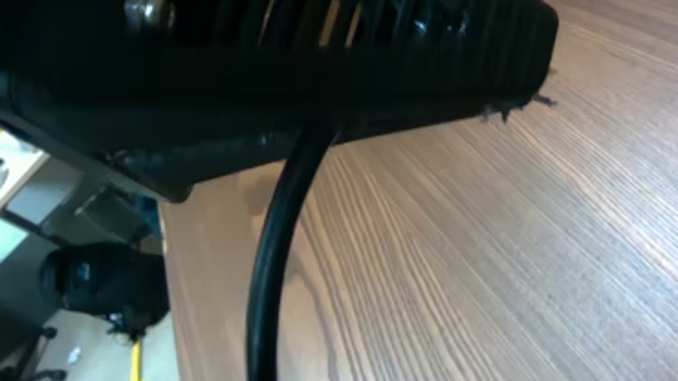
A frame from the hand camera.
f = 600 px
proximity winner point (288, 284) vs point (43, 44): point (43, 44)
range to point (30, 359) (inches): 107.7
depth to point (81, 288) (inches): 80.4
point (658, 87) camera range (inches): 17.4
